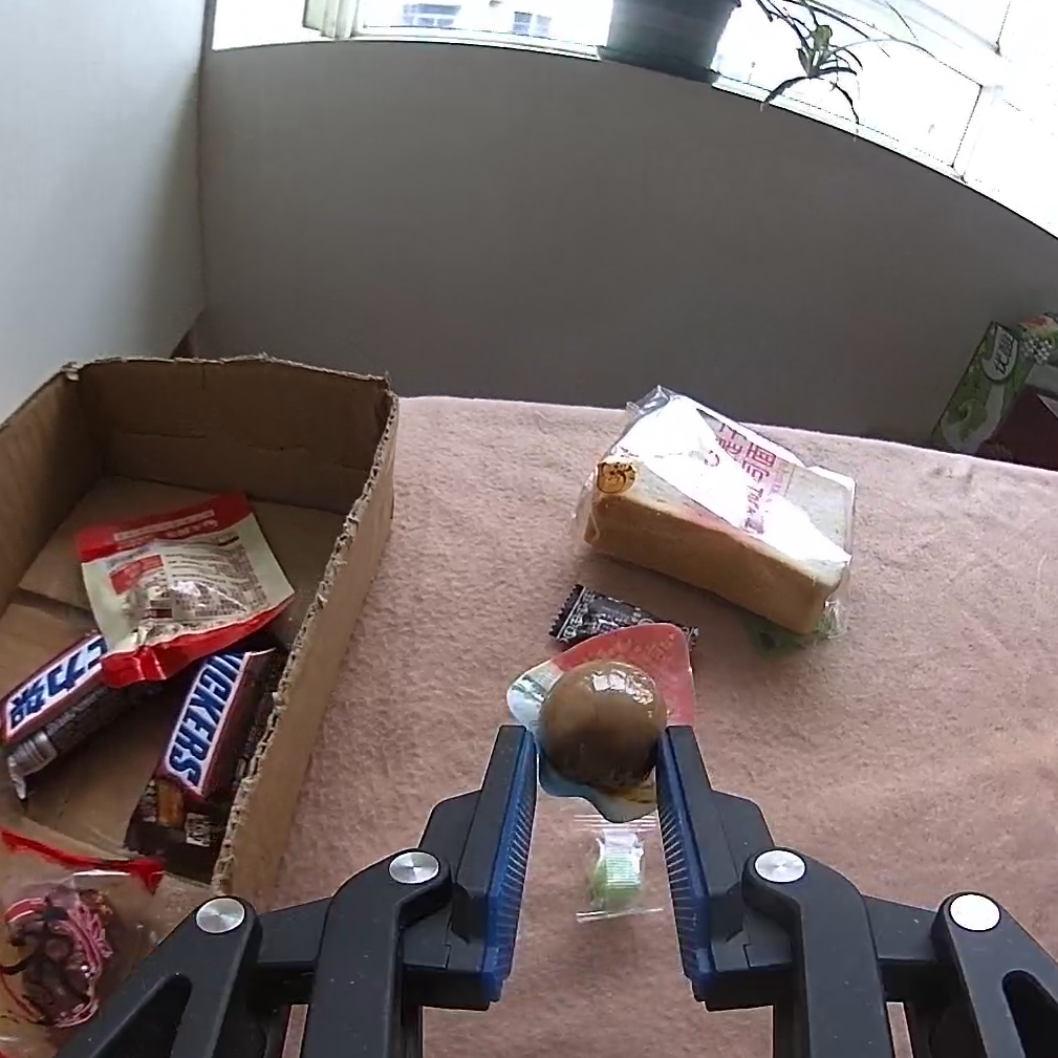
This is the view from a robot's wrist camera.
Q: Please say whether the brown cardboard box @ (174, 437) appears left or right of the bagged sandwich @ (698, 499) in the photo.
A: Left.
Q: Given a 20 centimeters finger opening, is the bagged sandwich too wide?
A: No.
